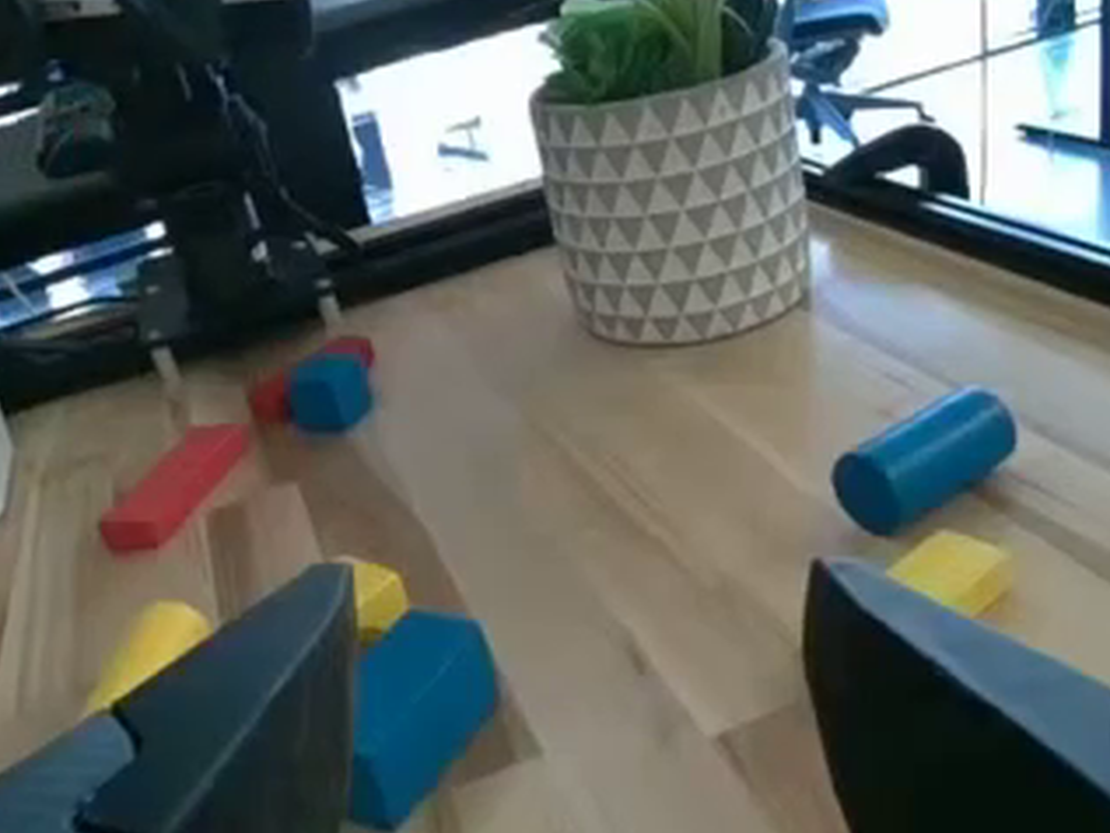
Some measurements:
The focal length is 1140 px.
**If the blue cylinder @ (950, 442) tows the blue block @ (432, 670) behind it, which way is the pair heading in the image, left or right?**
right

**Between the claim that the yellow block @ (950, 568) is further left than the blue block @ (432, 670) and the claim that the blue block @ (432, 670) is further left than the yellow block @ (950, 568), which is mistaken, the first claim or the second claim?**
the first claim

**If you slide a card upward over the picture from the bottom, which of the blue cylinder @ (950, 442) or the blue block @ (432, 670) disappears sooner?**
the blue block

